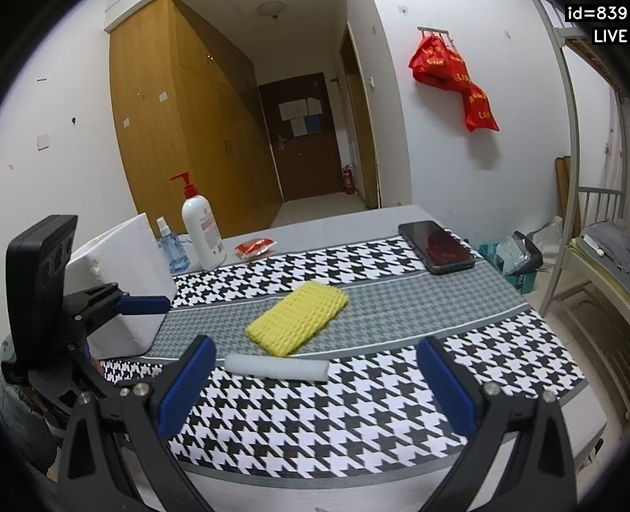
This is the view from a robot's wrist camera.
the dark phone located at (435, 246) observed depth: 34 cm.
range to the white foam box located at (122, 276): 25 cm.
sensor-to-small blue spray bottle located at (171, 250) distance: 46 cm.
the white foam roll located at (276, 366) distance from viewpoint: 21 cm.
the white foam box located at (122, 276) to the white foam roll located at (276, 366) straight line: 24 cm.
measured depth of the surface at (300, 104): 311 cm.
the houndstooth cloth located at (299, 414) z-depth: 18 cm.
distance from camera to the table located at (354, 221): 52 cm.
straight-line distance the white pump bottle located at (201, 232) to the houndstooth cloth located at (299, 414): 36 cm.
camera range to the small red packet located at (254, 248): 44 cm.
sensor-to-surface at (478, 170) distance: 113 cm.
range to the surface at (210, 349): 10 cm.
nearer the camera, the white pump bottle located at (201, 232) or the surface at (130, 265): The surface at (130, 265).
